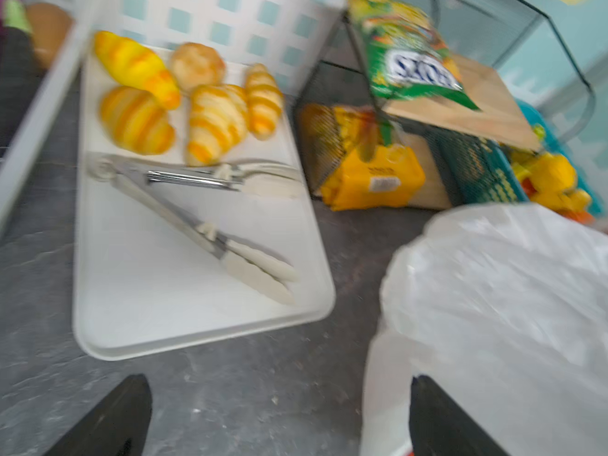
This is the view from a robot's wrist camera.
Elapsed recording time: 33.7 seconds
Nearer to camera: the spot at pixel <318, 126>, or the spot at pixel <148, 283>? The spot at pixel <148, 283>
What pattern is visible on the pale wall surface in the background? The pale surface bears a pattern of small light blue-green squares.
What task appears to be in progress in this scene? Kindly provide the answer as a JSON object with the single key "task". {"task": "Possibly bagging items, such as bread-like pieces or snack packages, into a white plastic bag"}
camera to the tray at <164, 315> distance pls
Answer in mm. Approximately 292 mm
Distance of the spot at pixel <346, 442> from the lens, in mm? Approximately 331 mm
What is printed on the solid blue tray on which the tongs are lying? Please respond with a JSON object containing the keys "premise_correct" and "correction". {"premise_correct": false, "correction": "The tray on which the tongs are lying is white, not blue."}
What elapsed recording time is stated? The stated elapsed recording time is 33.7 seconds.
